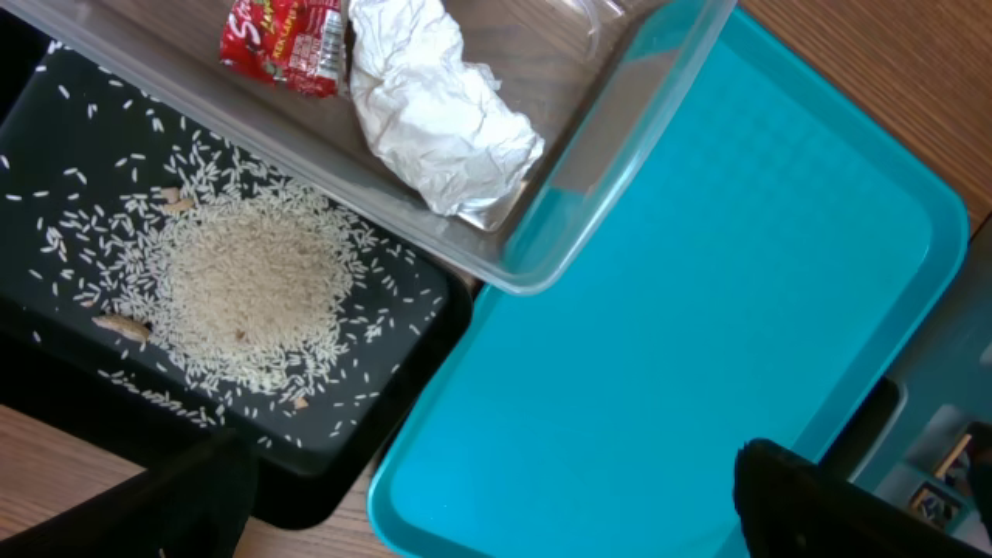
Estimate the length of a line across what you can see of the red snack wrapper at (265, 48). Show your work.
Physical size ≈ 6.0 cm
Opposite edges: (220, 48), (343, 48)
Apparent size = 343 − 220 = 123 px
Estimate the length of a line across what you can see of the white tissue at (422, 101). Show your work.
Physical size ≈ 6.8 cm
Opposite edges: (368, 142), (473, 63)
Apparent size = √((473 − 368)² + (142 − 63)²) = 131 px
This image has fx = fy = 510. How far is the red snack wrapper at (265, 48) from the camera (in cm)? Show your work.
Distance from the camera = focal length × physical size ÷ apparent size = 510 × 6.0 ÷ 123 = 24.9 cm
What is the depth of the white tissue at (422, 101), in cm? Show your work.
Distance from the camera = focal length × physical size ÷ apparent size = 510 × 6.8 ÷ 131 = 26.5 cm
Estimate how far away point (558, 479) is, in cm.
36.9
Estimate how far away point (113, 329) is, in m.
0.290
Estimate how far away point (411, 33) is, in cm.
23.8
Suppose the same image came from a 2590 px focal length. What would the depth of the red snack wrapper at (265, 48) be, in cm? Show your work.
Distance from the camera = focal length × physical size ÷ apparent size = 2590 × 6.0 ÷ 123 = 126.3 cm
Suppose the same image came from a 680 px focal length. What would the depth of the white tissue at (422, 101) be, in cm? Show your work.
Distance from the camera = focal length × physical size ÷ apparent size = 680 × 6.8 ÷ 131 = 35.3 cm
